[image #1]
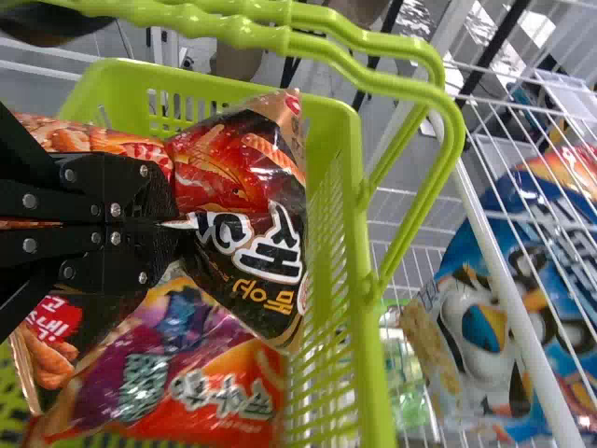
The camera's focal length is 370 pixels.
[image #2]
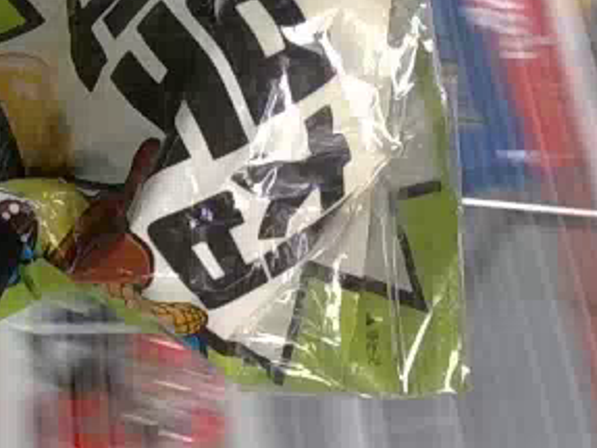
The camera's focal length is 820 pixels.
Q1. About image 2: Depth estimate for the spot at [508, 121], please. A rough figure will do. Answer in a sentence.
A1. The camera is separated from the spot at [508, 121] by 463 mm.

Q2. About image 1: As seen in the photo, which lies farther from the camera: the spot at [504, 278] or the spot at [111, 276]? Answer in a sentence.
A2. Of the two, the spot at [504, 278] and the spot at [111, 276], the farther is the spot at [504, 278].

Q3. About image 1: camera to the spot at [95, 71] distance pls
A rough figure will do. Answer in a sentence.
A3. From where the picture was taken, the spot at [95, 71] is about 358 mm away.

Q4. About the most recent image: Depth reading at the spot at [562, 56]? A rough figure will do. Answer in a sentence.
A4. Looking through the camera, the spot at [562, 56] is about 486 mm away.

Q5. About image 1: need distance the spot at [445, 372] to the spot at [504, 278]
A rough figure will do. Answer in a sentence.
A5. The distance from the spot at [445, 372] to the spot at [504, 278] is 245 mm.

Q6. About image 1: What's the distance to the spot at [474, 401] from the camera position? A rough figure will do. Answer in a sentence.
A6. The distance between the lens and the spot at [474, 401] is 396 mm.

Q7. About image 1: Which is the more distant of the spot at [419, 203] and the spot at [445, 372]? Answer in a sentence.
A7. Between the spot at [419, 203] and the spot at [445, 372], the greater distance from the camera belongs to the spot at [445, 372].

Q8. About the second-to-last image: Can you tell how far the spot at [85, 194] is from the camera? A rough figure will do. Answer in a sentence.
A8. The picture puts the spot at [85, 194] at a depth of 117 mm.

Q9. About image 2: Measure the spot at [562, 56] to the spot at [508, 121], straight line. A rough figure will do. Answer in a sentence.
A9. The spot at [562, 56] and the spot at [508, 121] sit about 62 mm from each other.

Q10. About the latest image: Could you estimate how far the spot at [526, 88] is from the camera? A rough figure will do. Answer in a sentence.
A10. As far as I can tell, the spot at [526, 88] is 471 mm from the camera.

